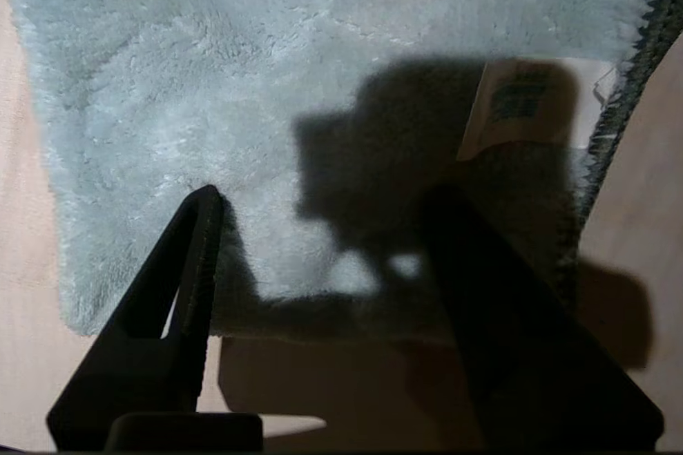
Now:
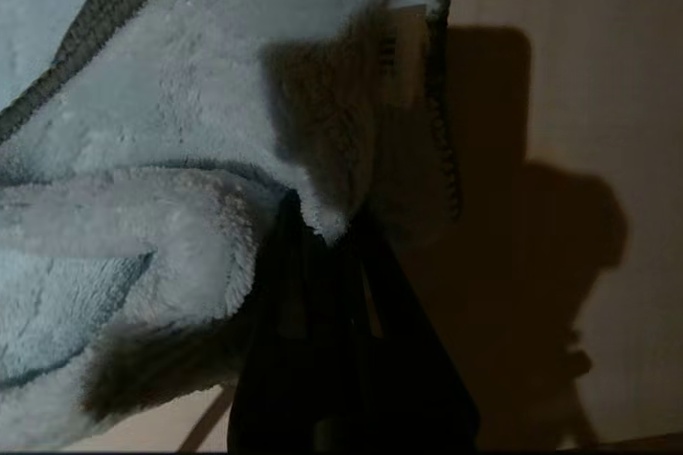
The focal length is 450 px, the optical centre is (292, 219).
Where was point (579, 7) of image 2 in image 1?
out of view
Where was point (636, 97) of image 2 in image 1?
out of view
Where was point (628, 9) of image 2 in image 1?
out of view
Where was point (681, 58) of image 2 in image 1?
out of view
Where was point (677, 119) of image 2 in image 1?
out of view
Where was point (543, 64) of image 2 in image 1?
out of view
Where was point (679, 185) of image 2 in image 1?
out of view
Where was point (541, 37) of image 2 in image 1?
out of view
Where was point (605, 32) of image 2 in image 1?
out of view
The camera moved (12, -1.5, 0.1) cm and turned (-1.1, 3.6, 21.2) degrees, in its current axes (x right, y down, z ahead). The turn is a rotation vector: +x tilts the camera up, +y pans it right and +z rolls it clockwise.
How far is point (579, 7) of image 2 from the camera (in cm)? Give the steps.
Same point in image 1: out of view, so can't triangulate
Depth by eye ≈ 14.3 cm
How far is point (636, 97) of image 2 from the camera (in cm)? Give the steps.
Same point in image 1: out of view, so can't triangulate
Depth by eye ≈ 15.3 cm
